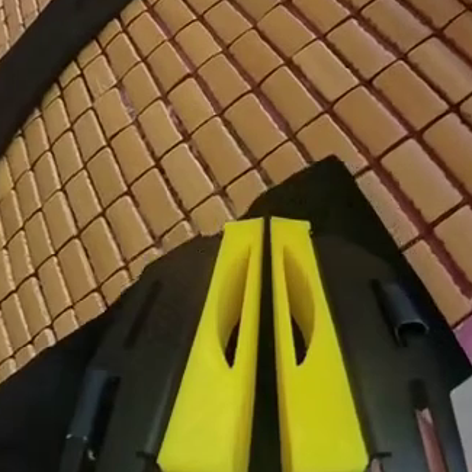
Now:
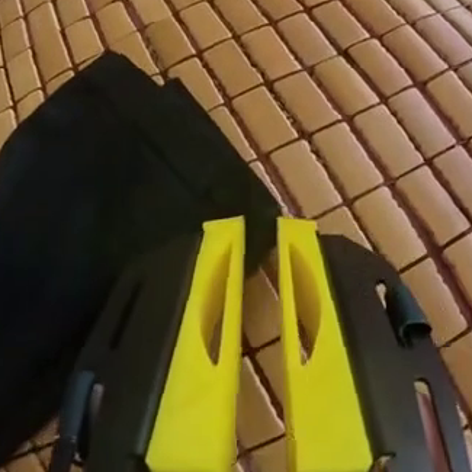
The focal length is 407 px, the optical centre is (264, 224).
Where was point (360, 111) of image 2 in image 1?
out of view
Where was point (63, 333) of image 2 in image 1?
[44, 64]
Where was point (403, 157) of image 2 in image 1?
out of view
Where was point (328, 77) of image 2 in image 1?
out of view
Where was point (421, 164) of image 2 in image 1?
out of view
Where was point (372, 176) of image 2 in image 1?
out of view
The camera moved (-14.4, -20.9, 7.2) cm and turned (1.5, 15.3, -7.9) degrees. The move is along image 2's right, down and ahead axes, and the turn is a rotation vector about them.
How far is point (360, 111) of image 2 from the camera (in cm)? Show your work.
In image 1: out of view, so can't triangulate
Estimated depth ~ 20.2 cm
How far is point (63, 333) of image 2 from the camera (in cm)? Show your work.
In image 1: (44, 64)
Lens distortion: too large to triangulate
Estimated depth ~ 17.6 cm
